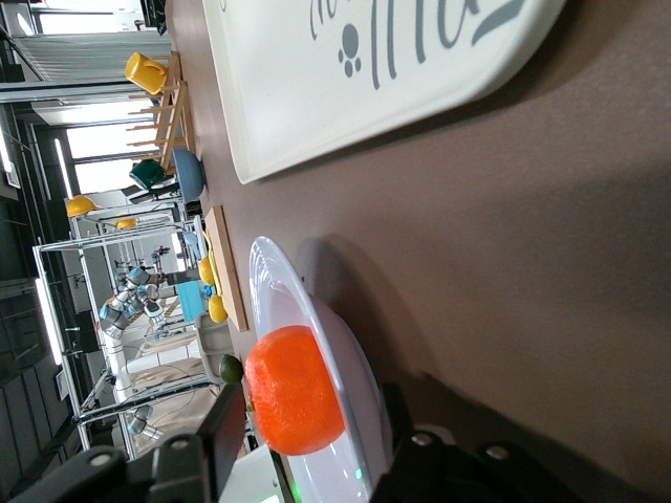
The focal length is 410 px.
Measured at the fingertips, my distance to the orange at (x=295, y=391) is 1.7 in.
